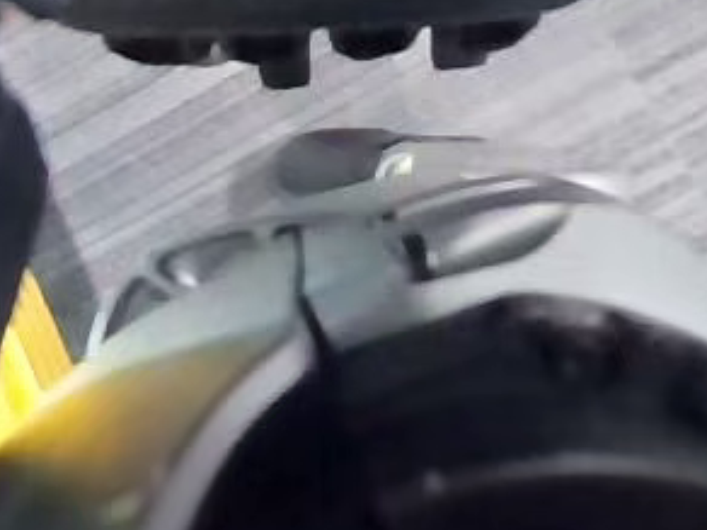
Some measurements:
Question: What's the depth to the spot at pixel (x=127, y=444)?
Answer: 8.7cm

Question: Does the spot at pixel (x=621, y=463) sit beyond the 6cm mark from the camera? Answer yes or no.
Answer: yes

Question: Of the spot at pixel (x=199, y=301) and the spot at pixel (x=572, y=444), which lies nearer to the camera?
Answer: the spot at pixel (x=572, y=444)

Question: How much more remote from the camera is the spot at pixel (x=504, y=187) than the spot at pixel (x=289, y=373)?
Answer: 5.5cm

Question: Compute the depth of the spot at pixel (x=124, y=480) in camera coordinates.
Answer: 8.2cm

